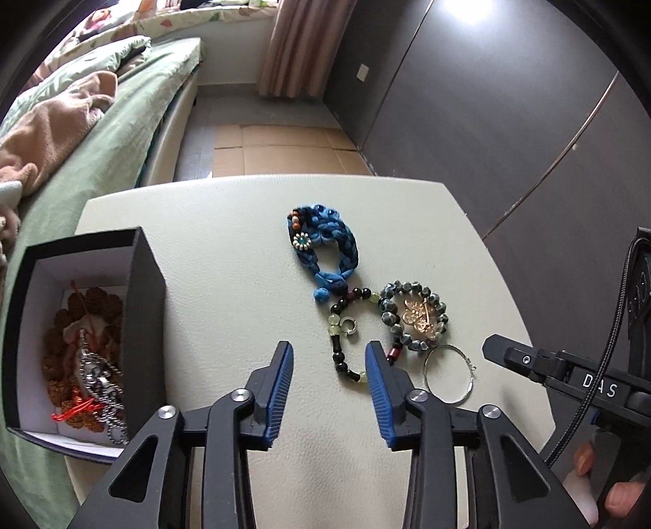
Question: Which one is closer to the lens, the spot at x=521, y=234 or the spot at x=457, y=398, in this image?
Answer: The spot at x=457, y=398

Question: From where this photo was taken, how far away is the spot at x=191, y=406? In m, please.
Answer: Approx. 0.119 meters

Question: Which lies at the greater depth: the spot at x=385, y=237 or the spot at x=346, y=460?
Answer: The spot at x=385, y=237

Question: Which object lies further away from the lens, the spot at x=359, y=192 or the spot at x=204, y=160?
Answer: The spot at x=204, y=160

